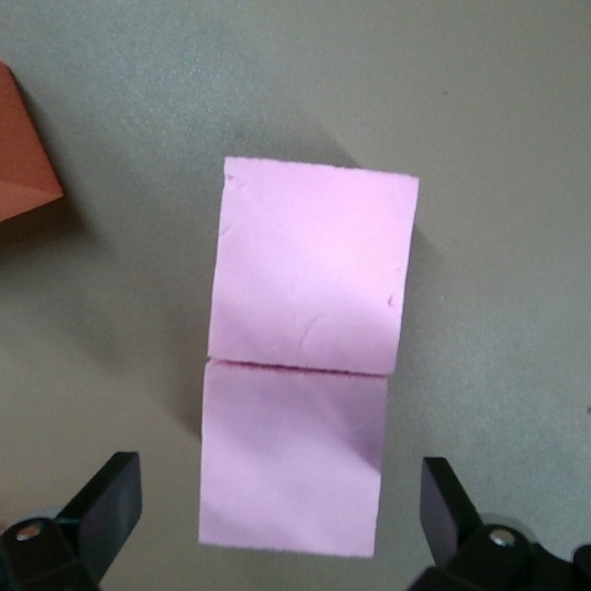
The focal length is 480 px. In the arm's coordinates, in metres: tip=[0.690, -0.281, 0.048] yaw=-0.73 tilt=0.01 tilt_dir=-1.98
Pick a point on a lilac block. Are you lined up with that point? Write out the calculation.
Lilac block: pixel (292, 437)
Going straight down, the gripper lands at: (281, 481)
Offset right in the image ≈ 0.005 m
Offset up in the image ≈ 0.018 m
Image right, in the arm's axes = (cos(yaw), sin(yaw)) = (cos(-0.73), sin(-0.73)) = (0.745, -0.667)
Image up, in the arm's axes = (-sin(yaw), cos(yaw)) = (0.667, 0.745)
Move = offset right · image right + offset up · image up = 0.005 · (0.745, -0.667) + 0.018 · (0.667, 0.745) = (0.016, 0.010) m
Goal = tip + move = (0.690, -0.281) + (0.016, 0.010) = (0.706, -0.271) m
Distance to move = √(0.016² + 0.010²) = 0.019 m
Lined up (within 0.02 m)? 0.019 < 0.02, so yes
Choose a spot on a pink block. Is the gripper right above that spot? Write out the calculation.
Pink block: pixel (314, 240)
Going straight down, the gripper lands at: (281, 481)
Offset right in the image ≈ 0.013 m
Offset up in the image ≈ 0.081 m
Image right, in the arm's axes = (cos(yaw), sin(yaw)) = (cos(-0.73), sin(-0.73)) = (0.745, -0.667)
Image up, in the arm's axes = (-sin(yaw), cos(yaw)) = (0.667, 0.745)
Move = offset right · image right + offset up · image up = 0.013 · (0.745, -0.667) + 0.081 · (0.667, 0.745) = (0.064, 0.052) m
Goal = tip + move = (0.690, -0.281) + (0.064, 0.052) = (0.754, -0.229) m
Distance to move = √(0.064² + 0.052²) = 0.082 m
Lined up (within 0.02 m)? 0.082 ≥ 0.02, so no
